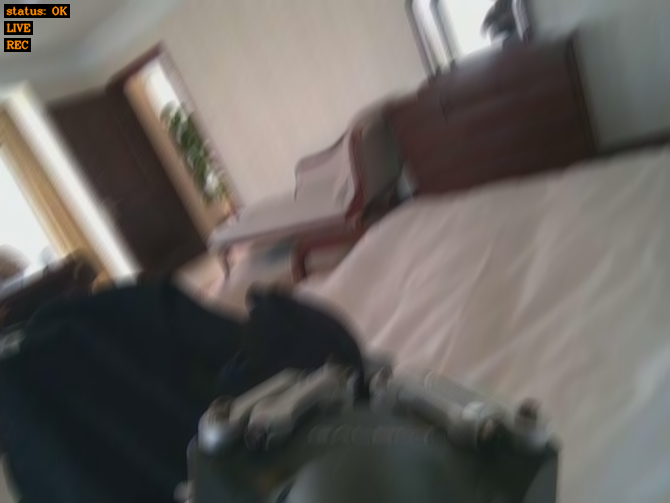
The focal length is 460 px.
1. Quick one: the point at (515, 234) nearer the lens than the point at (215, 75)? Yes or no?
Yes
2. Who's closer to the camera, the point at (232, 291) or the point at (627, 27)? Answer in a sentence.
It looks like the point at (627, 27) is nearer.
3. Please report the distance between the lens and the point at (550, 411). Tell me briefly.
Around 0.58 meters.
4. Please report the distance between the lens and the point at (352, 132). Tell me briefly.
Roughly 2.91 meters from the viewpoint.
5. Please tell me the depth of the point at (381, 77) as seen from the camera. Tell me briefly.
Roughly 3.39 meters.
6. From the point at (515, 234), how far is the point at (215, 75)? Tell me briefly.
Best guess: 3.65 meters.
